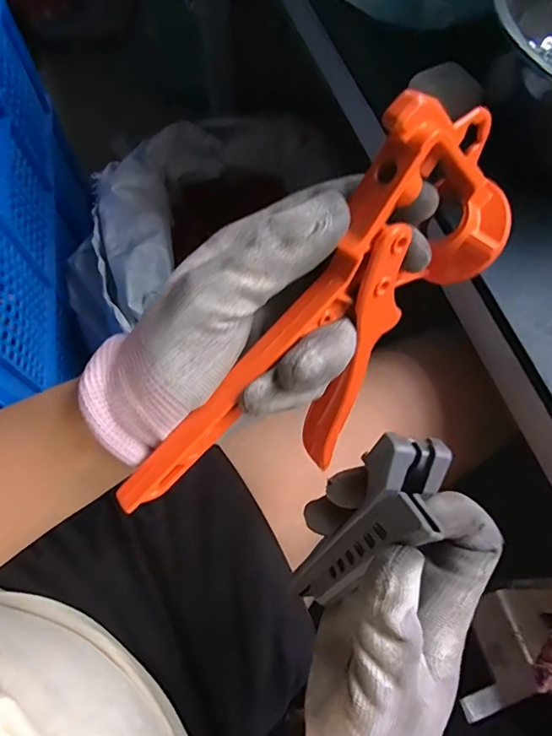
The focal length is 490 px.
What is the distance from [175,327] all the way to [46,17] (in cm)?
132.2

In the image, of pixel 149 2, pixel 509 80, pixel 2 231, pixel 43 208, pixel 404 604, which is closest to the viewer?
pixel 404 604

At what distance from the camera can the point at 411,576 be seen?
181 millimetres

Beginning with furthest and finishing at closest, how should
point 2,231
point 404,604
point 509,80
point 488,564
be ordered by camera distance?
point 2,231, point 509,80, point 488,564, point 404,604

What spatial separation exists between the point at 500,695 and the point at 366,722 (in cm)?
20.4

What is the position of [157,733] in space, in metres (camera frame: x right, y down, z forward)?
(-0.061, 0.189, 0.253)

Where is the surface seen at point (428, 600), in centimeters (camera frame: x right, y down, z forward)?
(6.2, 9.5, 20.1)

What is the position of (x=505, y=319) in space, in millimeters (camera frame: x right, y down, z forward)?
(136, -29, 289)

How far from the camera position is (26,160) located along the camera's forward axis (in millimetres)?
600

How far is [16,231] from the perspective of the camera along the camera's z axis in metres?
0.533

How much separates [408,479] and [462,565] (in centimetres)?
4.6

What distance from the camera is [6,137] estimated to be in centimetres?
53.5

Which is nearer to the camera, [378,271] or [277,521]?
[378,271]

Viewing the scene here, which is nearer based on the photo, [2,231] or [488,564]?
[488,564]

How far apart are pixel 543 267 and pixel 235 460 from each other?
23.1cm

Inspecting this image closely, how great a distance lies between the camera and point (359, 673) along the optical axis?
182 mm

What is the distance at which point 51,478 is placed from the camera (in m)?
0.219

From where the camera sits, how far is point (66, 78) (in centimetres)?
121.7

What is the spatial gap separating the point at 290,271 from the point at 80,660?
237 mm

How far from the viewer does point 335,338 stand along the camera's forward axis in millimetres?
194

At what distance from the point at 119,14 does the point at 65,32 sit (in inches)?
5.38

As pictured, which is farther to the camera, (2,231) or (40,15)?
(40,15)

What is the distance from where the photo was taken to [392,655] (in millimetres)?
179
